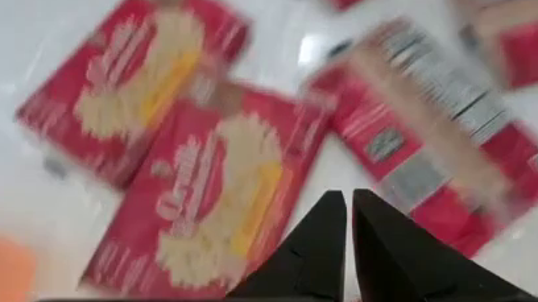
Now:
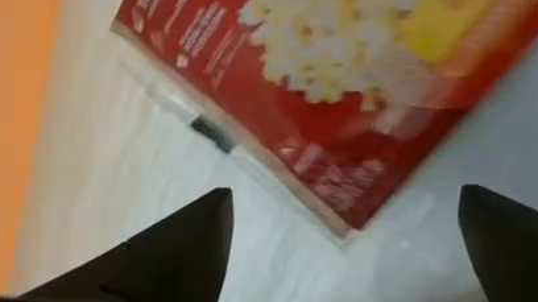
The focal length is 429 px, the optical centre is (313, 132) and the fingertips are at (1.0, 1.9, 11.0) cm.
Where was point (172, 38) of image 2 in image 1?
[119, 279]
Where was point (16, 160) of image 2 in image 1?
out of view
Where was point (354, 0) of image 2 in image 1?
[206, 239]
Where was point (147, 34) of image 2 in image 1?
[104, 281]
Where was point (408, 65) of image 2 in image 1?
[235, 260]
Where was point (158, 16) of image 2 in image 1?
[113, 269]
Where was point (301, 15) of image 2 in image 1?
[184, 251]
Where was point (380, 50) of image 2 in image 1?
[222, 257]
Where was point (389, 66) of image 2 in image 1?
[227, 263]
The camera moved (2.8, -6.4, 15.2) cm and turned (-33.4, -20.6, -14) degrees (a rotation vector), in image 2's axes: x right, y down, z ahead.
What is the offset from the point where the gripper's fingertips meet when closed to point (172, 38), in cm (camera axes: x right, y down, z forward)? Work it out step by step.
Same point in image 1: (119, 279)
Lens distortion: small
Without the rotation = (119, 279) rotated by (33.4, 20.6, 14) degrees = (291, -10)
Disparity in x = 291 - 172 = 119 px
Pixels from centre = 291 - 313 = -22 px
Depth = (focal length * move right - pixels from centre * move ahead) / disparity = (429 * 2.8 - (-22) * 15.2) / 119 = (1201.2 - (-334.4)) / 119 = 1535.6 / 119 = 12.9 cm
Right of the camera = (x - centre x) * depth / focal length = (172 - 313) * 12.9 / 429 = -4.2 cm
Down from the camera = (y - centre y) * depth / focal length = (38 - 132) * 12.9 / 429 = -2.8 cm
Offset = (right, down, depth) - fingertips = (-4.2, -2.8, 12.9) - (1.0, 1.9, 11.0) = (-5.2, -4.7, 1.9) cm
Between the fingers? no
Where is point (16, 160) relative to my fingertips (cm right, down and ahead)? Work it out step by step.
Same point in image 1: out of view, so can't triangulate
Estimated depth ~ 17.1 cm
Right of the camera ~ -12.0 cm
Down from the camera ~ 1.1 cm
Offset = (right, down, depth) - fingertips = (-12.0, 1.1, 17.1) - (1.0, 1.9, 11.0) = (-13.0, -0.8, 6.1) cm
Between the fingers? no
